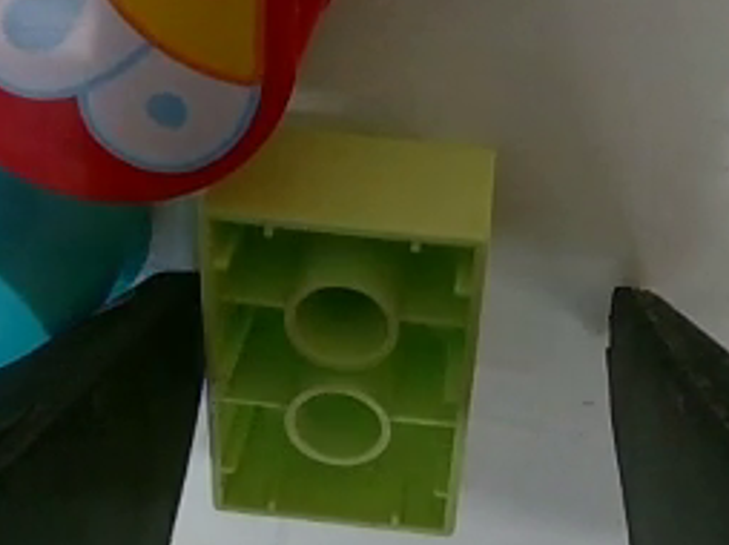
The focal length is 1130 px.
> I'm curious how wide the rectangular light green brick is.
[a] 5.4 centimetres
[b] 3.1 centimetres
[c] 1.8 centimetres
[b]
> Distance of the rectangular light green brick from the lens?
[a] 45.4 centimetres
[b] 24.2 centimetres
[c] 12.9 centimetres
[c]
